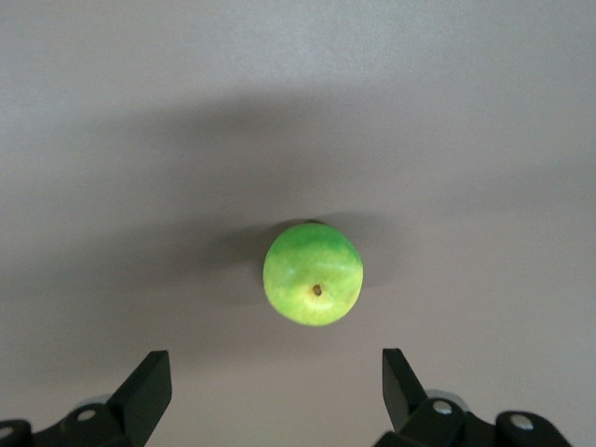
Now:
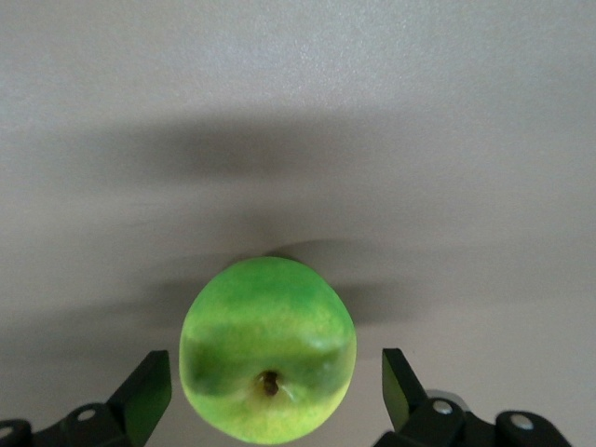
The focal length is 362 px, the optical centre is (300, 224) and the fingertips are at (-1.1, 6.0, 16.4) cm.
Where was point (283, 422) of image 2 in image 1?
[324, 311]
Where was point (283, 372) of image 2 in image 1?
[324, 283]
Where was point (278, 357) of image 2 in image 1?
[322, 273]
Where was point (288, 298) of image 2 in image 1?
[326, 242]
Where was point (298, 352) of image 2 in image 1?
[332, 271]
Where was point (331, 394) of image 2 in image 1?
[350, 295]
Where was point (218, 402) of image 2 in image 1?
[290, 299]
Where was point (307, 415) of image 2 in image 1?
[337, 307]
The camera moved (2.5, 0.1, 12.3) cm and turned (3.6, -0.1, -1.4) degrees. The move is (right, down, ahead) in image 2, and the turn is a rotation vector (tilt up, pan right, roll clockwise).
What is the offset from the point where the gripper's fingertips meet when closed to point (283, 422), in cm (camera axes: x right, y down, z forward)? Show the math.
Same point in image 1: (324, 311)
Lens distortion: small
Corrected for the turn = (324, 311) rotated by (-3.6, 0.1, 1.4) degrees = (323, 336)
Shift in y = 336 - 422 = -86 px
Pixels from centre = 336 - 224 = 112 px
Depth = (focal length * move down - pixels from centre * move ahead) / shift = (362 * 0.1 - 112 * 12.3) / (-86) = (36.2 - 1377.6) / (-86) = -1341.4 / (-86) = 15.6 cm
Right of the camera = (x - centre x) * depth / focal length = (283 - 300) * 15.6 / 362 = -0.7 cm
Down from the camera = (y - centre y) * depth / focal length = (422 - 224) * 15.6 / 362 = 8.5 cm
Offset = (right, down, depth) - fingertips = (-0.7, 8.5, 15.6) - (-1.1, 6.0, 16.4) = (0.4, 2.5, -0.8) cm
Between the fingers? no
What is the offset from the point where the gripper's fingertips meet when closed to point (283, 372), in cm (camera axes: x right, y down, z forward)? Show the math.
Same point in image 1: (324, 283)
Lens distortion: small
Corrected for the turn = (324, 283) rotated by (-3.6, 0.1, 1.4) degrees = (323, 307)
Shift in y = 307 - 372 = -65 px
Pixels from centre = 307 - 224 = 83 px
Depth = (focal length * move down - pixels from centre * move ahead) / shift = (362 * 0.1 - 83 * 12.3) / (-65) = (36.2 - 1020.9) / (-65) = -984.7 / (-65) = 15.1 cm
Right of the camera = (x - centre x) * depth / focal length = (283 - 300) * 15.1 / 362 = -0.7 cm
Down from the camera = (y - centre y) * depth / focal length = (372 - 224) * 15.1 / 362 = 6.2 cm
Offset = (right, down, depth) - fingertips = (-0.7, 6.2, 15.1) - (-1.1, 6.0, 16.4) = (0.4, 0.2, -1.3) cm
Between the fingers? yes
